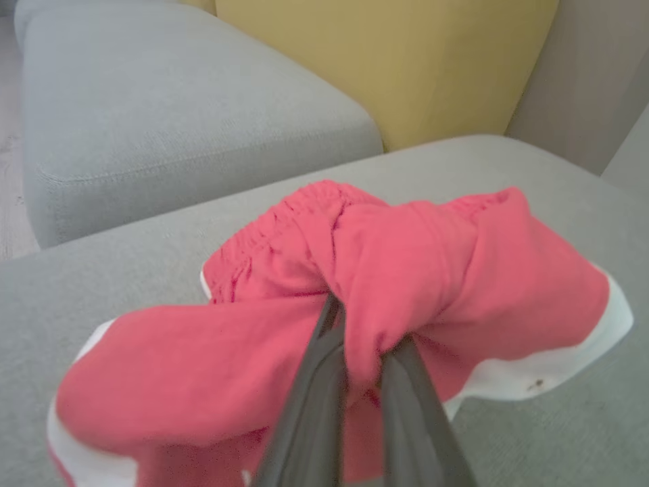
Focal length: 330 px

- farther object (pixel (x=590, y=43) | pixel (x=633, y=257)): Pixel (x=590, y=43).
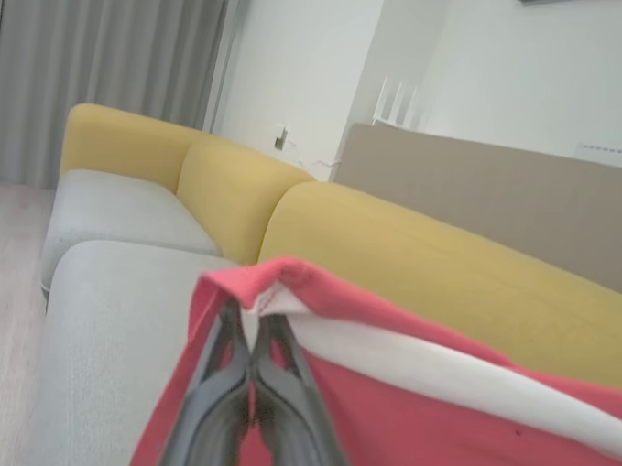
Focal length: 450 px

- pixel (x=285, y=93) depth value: 226.6 centimetres.
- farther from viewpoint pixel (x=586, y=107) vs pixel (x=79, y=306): Pixel (x=586, y=107).
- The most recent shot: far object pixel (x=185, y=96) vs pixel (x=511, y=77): Pixel (x=185, y=96).
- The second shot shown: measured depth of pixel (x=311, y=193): 135.7 centimetres.
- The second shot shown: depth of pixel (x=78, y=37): 290.5 centimetres.
